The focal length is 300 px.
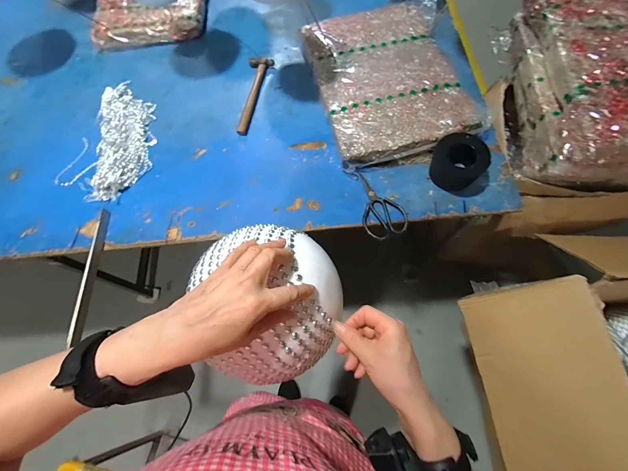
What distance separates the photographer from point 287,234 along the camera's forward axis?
36.1 cm

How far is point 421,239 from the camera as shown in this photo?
1.37 m

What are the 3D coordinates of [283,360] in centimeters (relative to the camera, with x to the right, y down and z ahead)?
(-3.2, 13.2, 31.4)

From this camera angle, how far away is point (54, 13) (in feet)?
3.50

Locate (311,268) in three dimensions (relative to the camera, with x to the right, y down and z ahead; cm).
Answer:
(-0.3, 3.7, 33.4)

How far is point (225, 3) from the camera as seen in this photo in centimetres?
106.9

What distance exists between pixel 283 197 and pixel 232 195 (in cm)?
13.0

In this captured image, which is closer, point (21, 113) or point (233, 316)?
point (233, 316)

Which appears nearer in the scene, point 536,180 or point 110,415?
point 536,180

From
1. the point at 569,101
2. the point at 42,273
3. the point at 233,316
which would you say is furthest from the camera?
the point at 42,273

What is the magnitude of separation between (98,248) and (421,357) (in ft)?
4.17

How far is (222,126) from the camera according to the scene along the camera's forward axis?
830 mm

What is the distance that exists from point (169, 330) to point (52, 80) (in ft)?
3.76

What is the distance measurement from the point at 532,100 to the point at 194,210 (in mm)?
894

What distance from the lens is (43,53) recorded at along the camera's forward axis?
3.565 feet

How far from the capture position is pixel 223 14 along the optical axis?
105.5 cm

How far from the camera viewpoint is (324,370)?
4.059 ft

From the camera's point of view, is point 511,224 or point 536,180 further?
point 511,224

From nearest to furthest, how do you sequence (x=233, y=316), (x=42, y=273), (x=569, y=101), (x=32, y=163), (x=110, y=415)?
1. (x=233, y=316)
2. (x=569, y=101)
3. (x=32, y=163)
4. (x=110, y=415)
5. (x=42, y=273)

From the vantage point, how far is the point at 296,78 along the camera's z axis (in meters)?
0.90

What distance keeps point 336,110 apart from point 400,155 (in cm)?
20.4

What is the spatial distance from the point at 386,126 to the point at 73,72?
39.46 inches

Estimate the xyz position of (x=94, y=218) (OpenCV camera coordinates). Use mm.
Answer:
(-542, -42, 741)
